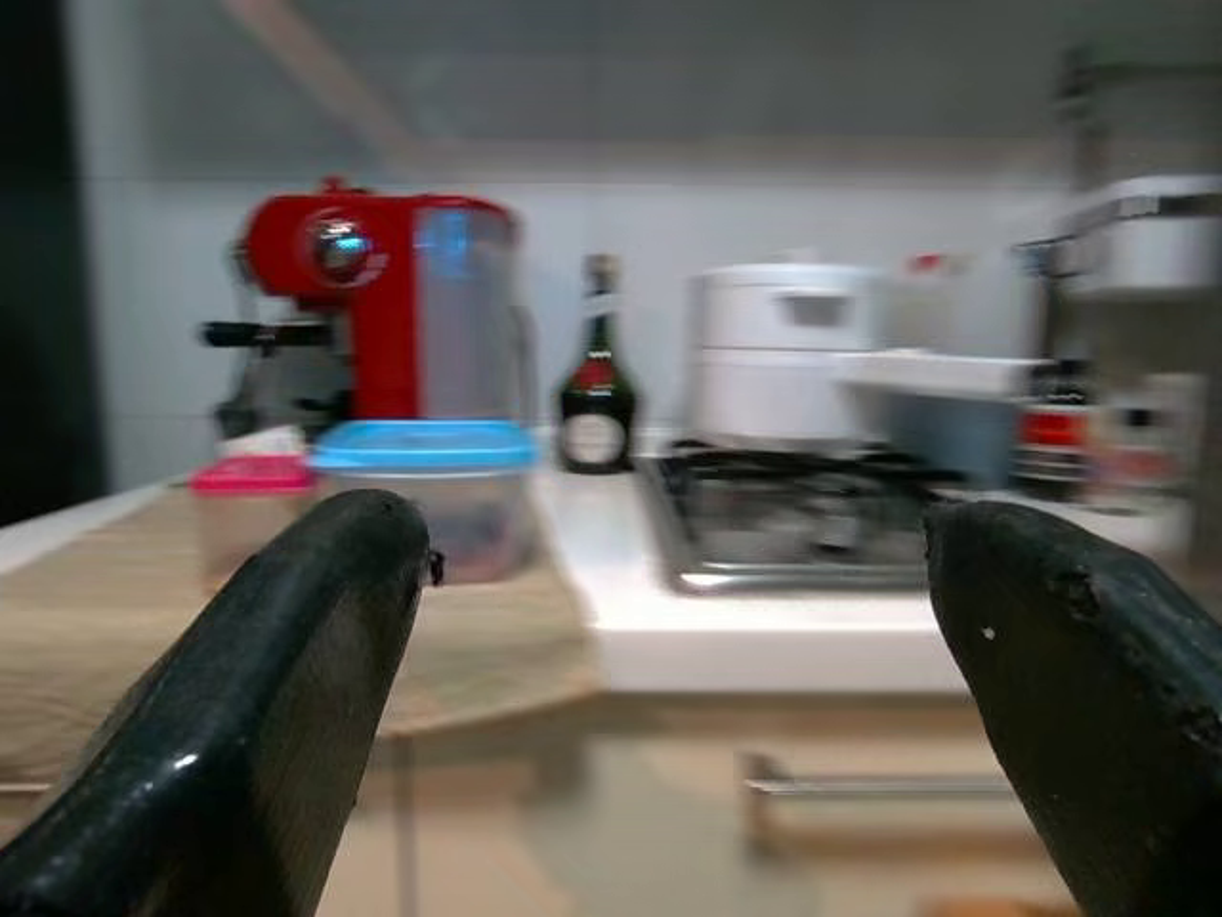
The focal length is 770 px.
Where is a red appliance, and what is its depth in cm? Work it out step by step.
Pixel: (340, 249)
Opposite edges: (250, 223), (426, 311)
Size in pixels = sqrt((426 - 250)**2 + (311 - 223)**2) = 197 px
Actual size ~ 18.1 cm
Distance = focal length * actual size / size in pixels = 770 * 18.1 / 197 = 70.7 cm
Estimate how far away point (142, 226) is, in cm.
90.5
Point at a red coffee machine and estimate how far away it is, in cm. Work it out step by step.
Pixel: (409, 272)
Opposite edges: (257, 285), (510, 321)
Size in pixels = sqrt((510 - 257)**2 + (321 - 285)**2) = 256 px
Actual size ~ 24.3 cm
Distance = focal length * actual size / size in pixels = 770 * 24.3 / 256 = 73.1 cm
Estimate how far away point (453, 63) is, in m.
0.89
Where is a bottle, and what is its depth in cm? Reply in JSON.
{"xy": [596, 396], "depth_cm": 82.9}
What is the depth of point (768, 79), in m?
0.89
